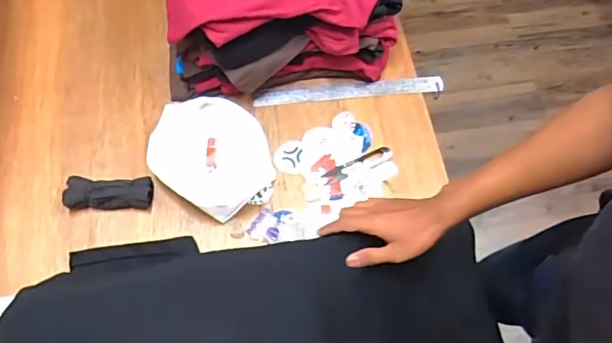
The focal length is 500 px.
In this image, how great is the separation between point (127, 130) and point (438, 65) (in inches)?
51.55

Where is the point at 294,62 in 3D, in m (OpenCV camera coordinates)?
(-0.019, -0.178, 0.814)

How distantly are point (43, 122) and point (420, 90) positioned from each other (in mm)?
632

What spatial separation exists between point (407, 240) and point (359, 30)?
1.113 feet

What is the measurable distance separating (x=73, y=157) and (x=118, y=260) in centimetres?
18.8

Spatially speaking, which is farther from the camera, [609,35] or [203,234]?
[609,35]

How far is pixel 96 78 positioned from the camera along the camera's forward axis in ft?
2.755

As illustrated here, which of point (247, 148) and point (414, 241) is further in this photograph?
point (247, 148)

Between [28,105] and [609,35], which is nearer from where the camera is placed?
[28,105]

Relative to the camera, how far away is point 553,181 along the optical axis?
531 millimetres

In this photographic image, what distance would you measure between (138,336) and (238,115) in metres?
0.358

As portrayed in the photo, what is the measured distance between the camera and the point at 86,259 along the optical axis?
723 mm

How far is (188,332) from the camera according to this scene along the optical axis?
642mm

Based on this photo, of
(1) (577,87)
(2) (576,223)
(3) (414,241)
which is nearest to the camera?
(3) (414,241)

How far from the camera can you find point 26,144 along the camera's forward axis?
795 mm

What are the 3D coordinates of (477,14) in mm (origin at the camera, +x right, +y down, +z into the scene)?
(665, -611, 1922)

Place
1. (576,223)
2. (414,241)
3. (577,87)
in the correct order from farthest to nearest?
(577,87)
(576,223)
(414,241)

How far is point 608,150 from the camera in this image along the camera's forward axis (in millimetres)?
487

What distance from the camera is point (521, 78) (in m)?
1.819

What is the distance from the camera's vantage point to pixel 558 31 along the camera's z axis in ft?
6.373

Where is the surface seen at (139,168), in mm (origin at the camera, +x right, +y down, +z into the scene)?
(-264, -5, 788)

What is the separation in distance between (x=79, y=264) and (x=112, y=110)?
10.38 inches

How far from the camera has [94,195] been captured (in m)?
0.736
